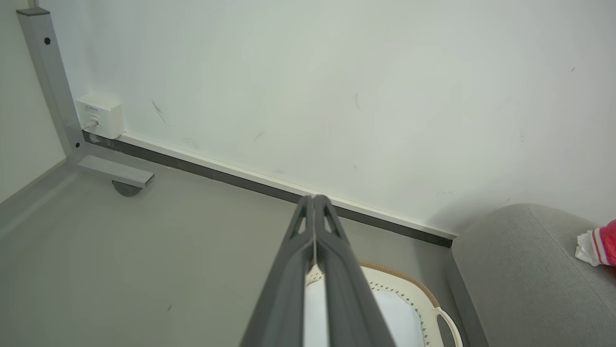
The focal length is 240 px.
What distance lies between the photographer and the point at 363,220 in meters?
0.79

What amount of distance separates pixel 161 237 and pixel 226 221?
155 mm

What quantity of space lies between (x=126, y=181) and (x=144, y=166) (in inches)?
5.54

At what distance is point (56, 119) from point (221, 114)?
33.5 cm

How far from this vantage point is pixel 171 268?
1.644 feet

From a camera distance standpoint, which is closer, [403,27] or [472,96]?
[403,27]

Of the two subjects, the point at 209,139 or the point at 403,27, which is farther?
the point at 209,139

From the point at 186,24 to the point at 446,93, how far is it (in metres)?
0.59

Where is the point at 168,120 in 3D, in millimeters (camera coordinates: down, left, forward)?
(-169, 374, 619)

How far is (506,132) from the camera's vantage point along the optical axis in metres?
0.56

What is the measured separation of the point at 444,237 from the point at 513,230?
289 mm

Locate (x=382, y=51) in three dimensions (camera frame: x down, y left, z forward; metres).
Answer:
(-0.277, -0.156, 0.482)

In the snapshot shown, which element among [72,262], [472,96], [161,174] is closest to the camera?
[72,262]

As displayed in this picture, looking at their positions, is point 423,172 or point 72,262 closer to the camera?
point 72,262

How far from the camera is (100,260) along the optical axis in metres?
0.47

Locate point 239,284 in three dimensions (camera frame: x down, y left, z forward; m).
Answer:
(0.226, 0.154, 0.522)

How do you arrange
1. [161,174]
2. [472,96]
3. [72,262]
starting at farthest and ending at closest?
1. [161,174]
2. [472,96]
3. [72,262]

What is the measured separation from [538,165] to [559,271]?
0.33 m

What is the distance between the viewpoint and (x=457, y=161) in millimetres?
627

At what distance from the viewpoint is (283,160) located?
26.40 inches

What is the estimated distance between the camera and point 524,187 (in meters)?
0.66

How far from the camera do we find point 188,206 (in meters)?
0.63

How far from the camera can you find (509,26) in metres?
0.43
